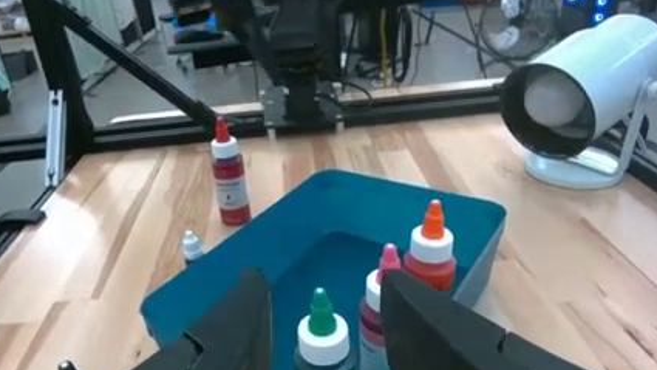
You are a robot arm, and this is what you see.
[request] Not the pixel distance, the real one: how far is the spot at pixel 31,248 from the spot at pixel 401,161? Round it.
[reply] 47 cm
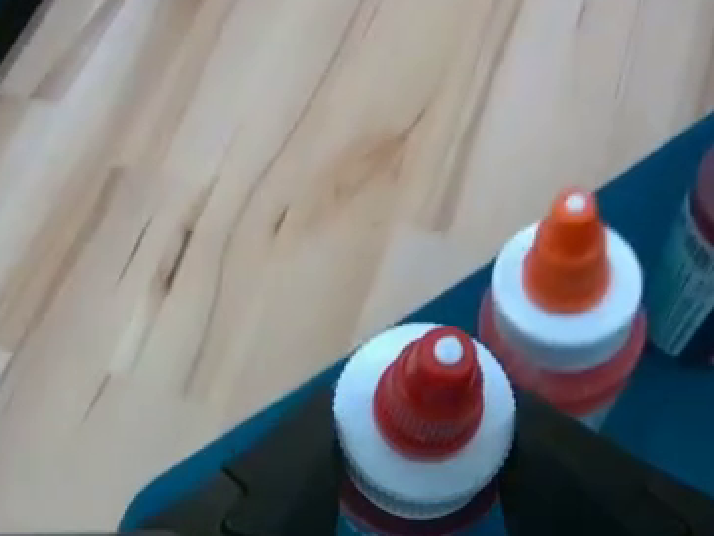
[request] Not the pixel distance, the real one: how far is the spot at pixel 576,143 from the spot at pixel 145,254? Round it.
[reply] 18 cm
